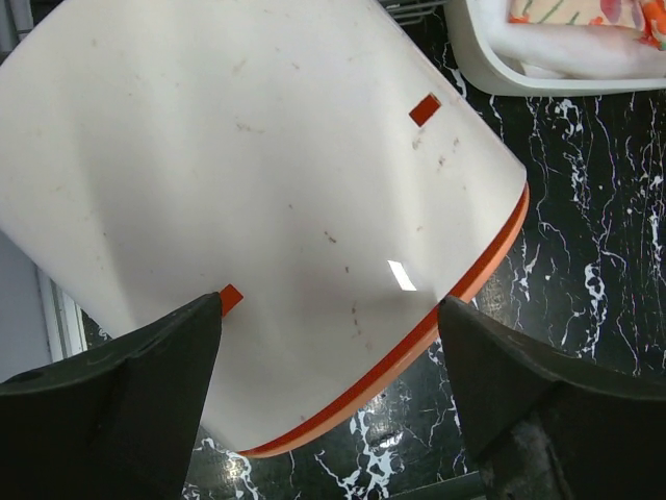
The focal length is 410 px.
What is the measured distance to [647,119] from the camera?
482mm

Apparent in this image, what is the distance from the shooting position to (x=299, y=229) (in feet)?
0.496

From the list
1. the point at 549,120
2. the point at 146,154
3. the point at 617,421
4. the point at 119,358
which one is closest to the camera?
the point at 617,421

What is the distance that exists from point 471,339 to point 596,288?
44.3cm

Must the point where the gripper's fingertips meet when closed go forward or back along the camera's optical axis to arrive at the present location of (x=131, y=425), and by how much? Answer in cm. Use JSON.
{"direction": "back", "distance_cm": 6.5}

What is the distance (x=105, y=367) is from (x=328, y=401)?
0.307ft

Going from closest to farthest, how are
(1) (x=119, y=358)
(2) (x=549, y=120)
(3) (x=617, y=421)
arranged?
(3) (x=617, y=421) → (1) (x=119, y=358) → (2) (x=549, y=120)

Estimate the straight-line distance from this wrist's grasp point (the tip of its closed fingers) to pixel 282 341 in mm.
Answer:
24

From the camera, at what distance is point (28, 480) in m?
0.060

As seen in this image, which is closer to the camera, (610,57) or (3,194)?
(3,194)

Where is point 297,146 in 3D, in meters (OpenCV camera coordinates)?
(-0.014, -0.040, 0.150)

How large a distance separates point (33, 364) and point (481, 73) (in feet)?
1.570

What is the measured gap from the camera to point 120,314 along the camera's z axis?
0.529 feet

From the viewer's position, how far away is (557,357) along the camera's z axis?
0.293ft

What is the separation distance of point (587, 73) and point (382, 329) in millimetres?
400

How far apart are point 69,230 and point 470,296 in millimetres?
159

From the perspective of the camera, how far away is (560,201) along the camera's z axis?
1.500 feet

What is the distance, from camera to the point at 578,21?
1.153 ft

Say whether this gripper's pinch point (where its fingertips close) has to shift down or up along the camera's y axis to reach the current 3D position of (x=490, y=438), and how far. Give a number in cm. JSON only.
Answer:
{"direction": "down", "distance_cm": 2.7}

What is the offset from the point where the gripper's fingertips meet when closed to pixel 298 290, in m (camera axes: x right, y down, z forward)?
(-0.012, -0.006, 0.004)

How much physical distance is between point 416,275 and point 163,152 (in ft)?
0.344

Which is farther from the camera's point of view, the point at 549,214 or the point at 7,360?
the point at 549,214

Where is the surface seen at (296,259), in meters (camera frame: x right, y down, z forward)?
(-0.014, 0.002, 0.152)

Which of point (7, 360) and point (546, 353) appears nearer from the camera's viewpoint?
point (546, 353)

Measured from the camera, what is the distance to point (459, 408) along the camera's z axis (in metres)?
0.127

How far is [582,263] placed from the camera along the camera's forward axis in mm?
464

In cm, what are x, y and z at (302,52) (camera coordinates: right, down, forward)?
(-1.2, -7.5, 15.0)
